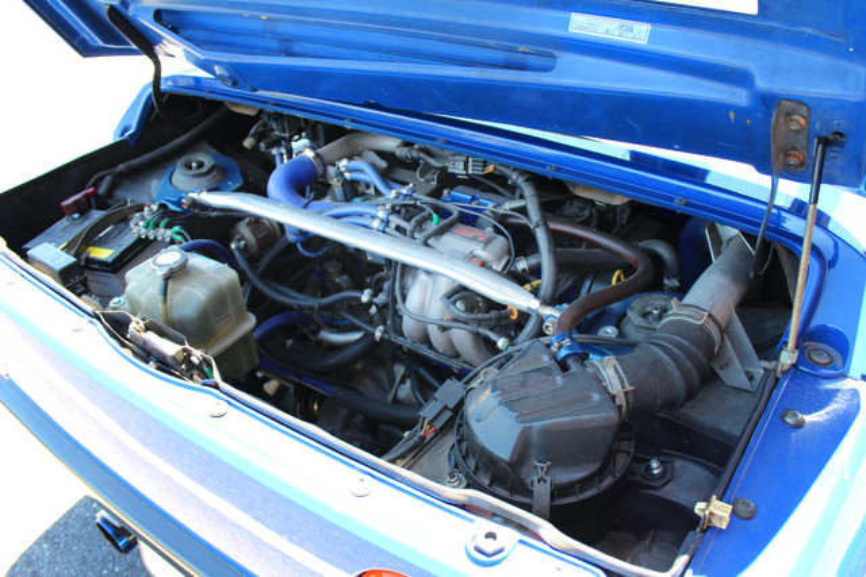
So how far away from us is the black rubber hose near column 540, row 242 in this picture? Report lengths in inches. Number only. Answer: 56.6
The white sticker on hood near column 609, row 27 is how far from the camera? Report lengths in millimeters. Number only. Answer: 1201
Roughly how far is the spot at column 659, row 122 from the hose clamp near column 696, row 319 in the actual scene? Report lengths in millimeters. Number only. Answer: 287
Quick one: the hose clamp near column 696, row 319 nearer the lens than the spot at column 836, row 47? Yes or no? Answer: No.
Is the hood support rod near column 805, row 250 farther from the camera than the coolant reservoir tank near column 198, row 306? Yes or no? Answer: No.
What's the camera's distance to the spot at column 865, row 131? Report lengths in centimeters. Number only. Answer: 110.6
